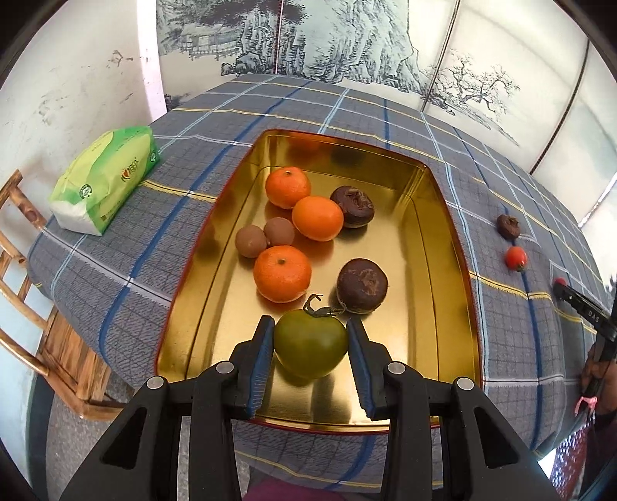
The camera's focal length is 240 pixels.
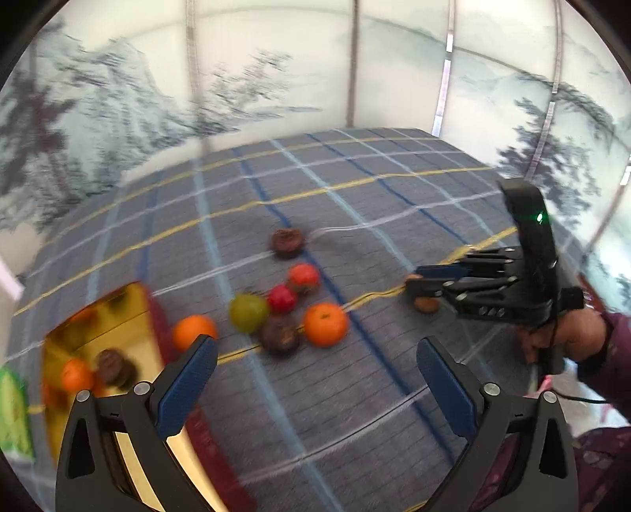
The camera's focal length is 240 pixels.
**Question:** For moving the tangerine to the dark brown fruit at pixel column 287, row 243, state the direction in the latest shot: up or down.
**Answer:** up

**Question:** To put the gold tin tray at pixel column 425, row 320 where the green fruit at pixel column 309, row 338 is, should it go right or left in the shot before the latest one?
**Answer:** left

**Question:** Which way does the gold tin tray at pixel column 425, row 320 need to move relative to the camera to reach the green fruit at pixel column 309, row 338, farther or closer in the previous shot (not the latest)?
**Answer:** closer

